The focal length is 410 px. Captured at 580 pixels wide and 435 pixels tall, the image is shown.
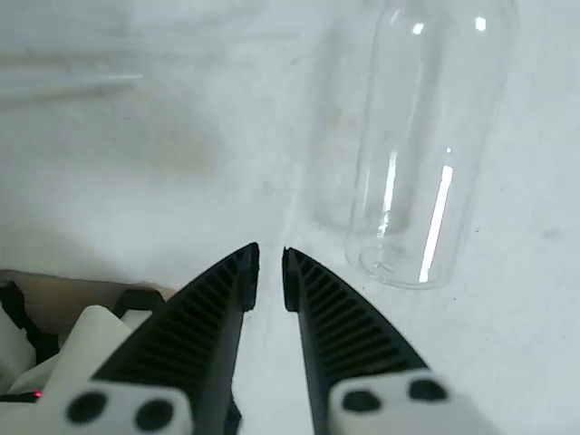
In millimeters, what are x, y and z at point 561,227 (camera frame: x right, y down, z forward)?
(120, 5, 187)

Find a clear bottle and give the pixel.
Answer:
[426,153]

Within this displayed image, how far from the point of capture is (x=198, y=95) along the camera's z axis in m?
0.147

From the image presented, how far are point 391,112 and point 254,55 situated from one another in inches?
2.21

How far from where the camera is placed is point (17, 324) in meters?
0.170

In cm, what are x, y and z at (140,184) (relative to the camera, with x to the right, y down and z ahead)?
(-6.0, -1.3, 15.5)

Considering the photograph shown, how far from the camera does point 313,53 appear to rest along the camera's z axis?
0.483ft

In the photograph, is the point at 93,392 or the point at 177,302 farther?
the point at 177,302

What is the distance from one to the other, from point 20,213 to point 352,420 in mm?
145

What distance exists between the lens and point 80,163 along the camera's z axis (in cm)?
15.0

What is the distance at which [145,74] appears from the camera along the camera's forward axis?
0.142m

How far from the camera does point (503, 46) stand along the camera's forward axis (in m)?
0.155

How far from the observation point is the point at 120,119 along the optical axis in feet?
0.481

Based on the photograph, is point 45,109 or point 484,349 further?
point 484,349

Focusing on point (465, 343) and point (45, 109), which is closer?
point (45, 109)

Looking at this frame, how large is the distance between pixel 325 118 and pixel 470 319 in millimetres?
122

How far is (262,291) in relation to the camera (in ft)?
0.589

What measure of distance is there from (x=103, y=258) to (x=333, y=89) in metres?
0.112
